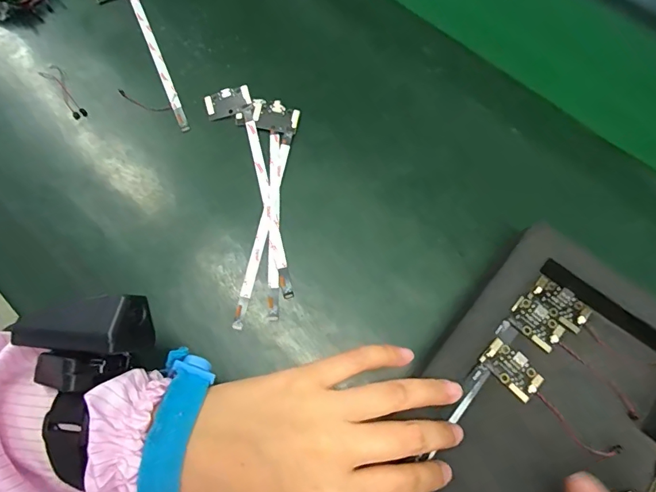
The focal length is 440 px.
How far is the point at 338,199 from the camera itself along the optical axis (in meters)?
0.336

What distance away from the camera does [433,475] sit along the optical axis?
0.237 metres

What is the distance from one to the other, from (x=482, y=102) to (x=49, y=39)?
37.6cm

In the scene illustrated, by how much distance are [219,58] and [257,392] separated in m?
0.284

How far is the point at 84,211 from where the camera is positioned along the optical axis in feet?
1.038

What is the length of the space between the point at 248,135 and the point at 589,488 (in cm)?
30.6

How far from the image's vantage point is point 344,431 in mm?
212

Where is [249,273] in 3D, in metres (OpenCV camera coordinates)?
(-0.056, 0.019, 0.308)

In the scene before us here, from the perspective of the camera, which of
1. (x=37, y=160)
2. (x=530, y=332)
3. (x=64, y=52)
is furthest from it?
(x=64, y=52)

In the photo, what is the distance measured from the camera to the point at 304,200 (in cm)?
33.1

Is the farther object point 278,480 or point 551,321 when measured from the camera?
point 551,321

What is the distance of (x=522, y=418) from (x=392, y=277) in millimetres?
117

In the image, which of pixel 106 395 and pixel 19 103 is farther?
pixel 19 103

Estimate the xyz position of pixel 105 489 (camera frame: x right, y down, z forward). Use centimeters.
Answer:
(-10.5, 11.5, 19.9)

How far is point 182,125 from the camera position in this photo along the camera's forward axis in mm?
346

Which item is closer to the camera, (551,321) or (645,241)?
(551,321)

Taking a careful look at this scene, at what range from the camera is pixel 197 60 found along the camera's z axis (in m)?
0.367

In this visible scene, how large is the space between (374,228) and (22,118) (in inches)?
11.60

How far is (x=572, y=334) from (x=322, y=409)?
0.180 meters

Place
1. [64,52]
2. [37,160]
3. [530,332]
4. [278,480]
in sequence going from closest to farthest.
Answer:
[278,480], [530,332], [37,160], [64,52]

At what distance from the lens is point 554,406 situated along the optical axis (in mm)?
277

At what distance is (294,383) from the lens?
0.225 m

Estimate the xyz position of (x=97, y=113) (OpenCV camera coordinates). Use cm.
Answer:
(-19.3, -11.1, 35.1)
